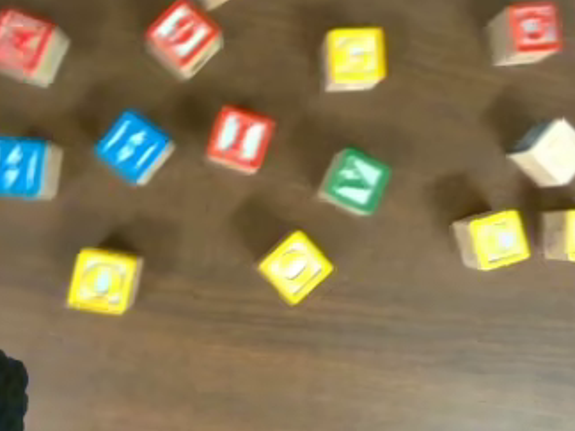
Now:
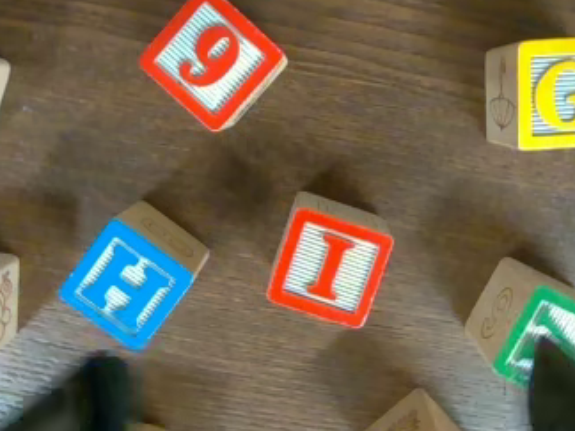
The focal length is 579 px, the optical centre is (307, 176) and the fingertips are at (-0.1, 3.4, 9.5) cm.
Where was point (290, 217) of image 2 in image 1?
[220, 113]
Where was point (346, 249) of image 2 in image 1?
[250, 126]
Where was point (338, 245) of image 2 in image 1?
[245, 123]
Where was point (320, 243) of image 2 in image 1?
[236, 123]
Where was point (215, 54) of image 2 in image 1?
[184, 29]
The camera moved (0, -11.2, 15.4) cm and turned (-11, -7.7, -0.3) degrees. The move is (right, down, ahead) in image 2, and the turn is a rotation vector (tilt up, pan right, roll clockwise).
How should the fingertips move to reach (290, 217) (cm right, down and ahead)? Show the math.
In image 1: (220, 113)
Lens distortion: small
Without the rotation = (220, 113) rotated by (11, 7.7, 0.3) degrees = (297, -2)
Disparity in y = -2 - 217 = -219 px
Pixels from centre = -2 - 176 = -178 px
Depth = (focal length * move down - pixels from centre * move ahead) / disparity = (579 * (-11.2) - (-178) * 15.4) / (-219) = (-6484.8 - (-2741.2)) / (-219) = -3743.6 / (-219) = 17.1 cm
Right of the camera = (x - centre x) * depth / focal length = (290 - 307) * 17.1 / 579 = -0.5 cm
Down from the camera = (y - centre y) * depth / focal length = (217 - 176) * 17.1 / 579 = 1.2 cm
From the fingertips = (right, down, depth) - fingertips = (-0.5, 1.2, 17.1) - (-0.1, 3.4, 9.5) = (-0.4, -2.2, 7.6) cm
Between the fingers? no
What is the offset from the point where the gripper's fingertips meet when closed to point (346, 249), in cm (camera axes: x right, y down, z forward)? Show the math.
In image 1: (250, 126)
Lens distortion: small
Without the rotation = (250, 126) rotated by (11, 7.7, 0.3) degrees = (328, 11)
Disparity in y = 11 - 249 = -238 px
Pixels from centre = 11 - 176 = -165 px
Depth = (focal length * move down - pixels from centre * move ahead) / disparity = (579 * (-11.2) - (-165) * 15.4) / (-238) = (-6484.8 - (-2541)) / (-238) = -3943.8 / (-238) = 16.6 cm
Right of the camera = (x - centre x) * depth / focal length = (346 - 307) * 16.6 / 579 = 1.1 cm
Down from the camera = (y - centre y) * depth / focal length = (249 - 176) * 16.6 / 579 = 2.1 cm
From the fingertips = (right, down, depth) - fingertips = (1.1, 2.1, 16.6) - (-0.1, 3.4, 9.5) = (1.2, -1.3, 7.1) cm
Between the fingers? no
